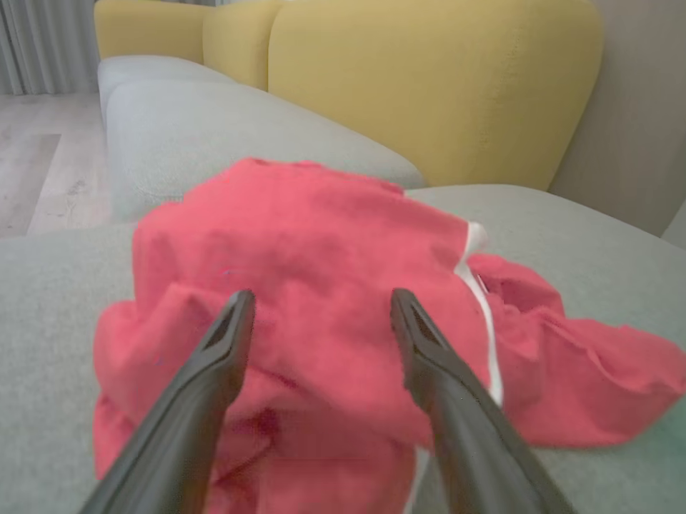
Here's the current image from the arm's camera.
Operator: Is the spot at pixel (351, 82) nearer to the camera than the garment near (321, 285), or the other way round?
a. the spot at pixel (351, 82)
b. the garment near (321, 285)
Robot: b. the garment near (321, 285)
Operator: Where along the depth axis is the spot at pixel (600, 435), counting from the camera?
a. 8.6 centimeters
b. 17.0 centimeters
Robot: b. 17.0 centimeters
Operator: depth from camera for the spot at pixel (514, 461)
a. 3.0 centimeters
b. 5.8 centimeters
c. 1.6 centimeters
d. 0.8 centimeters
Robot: b. 5.8 centimeters
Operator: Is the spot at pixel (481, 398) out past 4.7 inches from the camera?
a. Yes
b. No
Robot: b. No
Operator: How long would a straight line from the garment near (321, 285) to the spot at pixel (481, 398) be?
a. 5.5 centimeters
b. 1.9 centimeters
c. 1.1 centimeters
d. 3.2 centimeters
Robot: a. 5.5 centimeters
